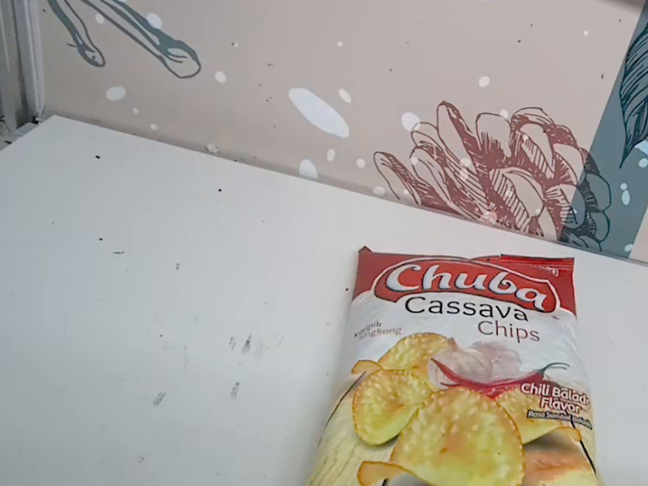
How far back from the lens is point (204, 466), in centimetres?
34.4 cm
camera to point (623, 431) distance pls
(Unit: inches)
14.8 in
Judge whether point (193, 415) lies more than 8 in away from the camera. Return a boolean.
true
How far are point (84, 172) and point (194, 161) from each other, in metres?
0.085 m
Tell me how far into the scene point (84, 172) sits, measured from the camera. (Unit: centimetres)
55.0 cm
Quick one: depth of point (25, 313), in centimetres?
42.1 cm
